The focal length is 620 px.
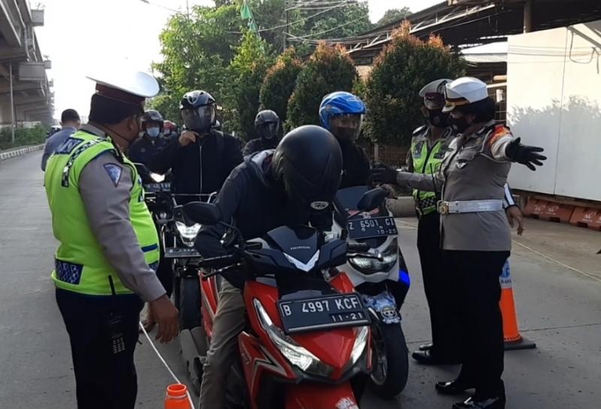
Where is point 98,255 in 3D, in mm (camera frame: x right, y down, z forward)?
(-823, 208, 2533)

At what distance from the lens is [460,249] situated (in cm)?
376

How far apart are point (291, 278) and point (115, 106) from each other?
1.03 metres

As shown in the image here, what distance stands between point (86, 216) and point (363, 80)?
1118cm

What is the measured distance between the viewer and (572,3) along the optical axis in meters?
13.2

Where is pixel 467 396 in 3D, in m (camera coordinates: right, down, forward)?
(1.10, 1.26, 4.09)

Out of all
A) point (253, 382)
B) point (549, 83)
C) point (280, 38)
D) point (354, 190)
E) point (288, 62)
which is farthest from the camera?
point (280, 38)

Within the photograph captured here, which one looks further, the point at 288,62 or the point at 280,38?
the point at 280,38

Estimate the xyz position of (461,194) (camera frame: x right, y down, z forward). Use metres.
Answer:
(0.98, -0.06, 3.80)

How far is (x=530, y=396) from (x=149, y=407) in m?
2.45

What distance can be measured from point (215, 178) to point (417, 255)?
3.68m

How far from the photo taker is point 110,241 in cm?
243

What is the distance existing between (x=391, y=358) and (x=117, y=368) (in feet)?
5.81

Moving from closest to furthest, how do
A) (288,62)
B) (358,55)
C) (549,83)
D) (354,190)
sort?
(354,190), (549,83), (288,62), (358,55)

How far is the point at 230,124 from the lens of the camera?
77.4ft

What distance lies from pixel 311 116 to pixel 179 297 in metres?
10.1

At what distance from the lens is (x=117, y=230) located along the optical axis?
2.43 m

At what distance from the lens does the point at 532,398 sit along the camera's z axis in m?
4.02

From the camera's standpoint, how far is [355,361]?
2391 millimetres

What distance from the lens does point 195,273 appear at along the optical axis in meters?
4.68

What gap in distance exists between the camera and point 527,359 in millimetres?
4652

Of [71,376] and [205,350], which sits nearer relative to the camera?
[205,350]

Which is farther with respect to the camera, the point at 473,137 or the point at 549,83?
the point at 549,83
